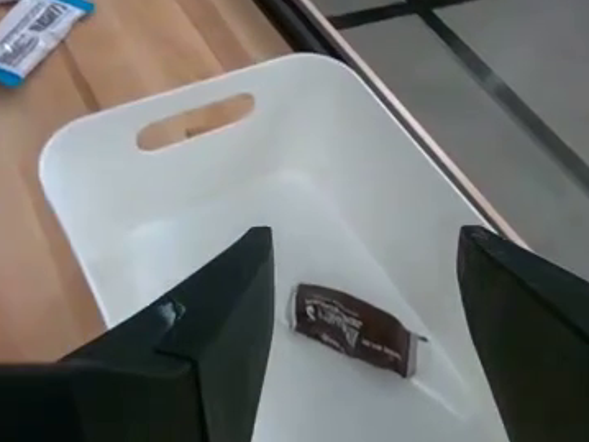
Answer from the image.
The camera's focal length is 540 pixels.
Q1. How far does the white tray at pixel column 217, row 168 sit to either side of the jaws, in cm? Answer in a sentence.
A1. The arm's lateral step to align the jaws with the white tray at pixel column 217, row 168 is 6.8 cm to the left.

Q2. Forward gap along the gripper's axis between gripper tips and the white tray at pixel column 217, row 168, in cm? Answer in a sentence.
A2. The axial distance from the jaws to the white tray at pixel column 217, row 168 is 15.4 cm.

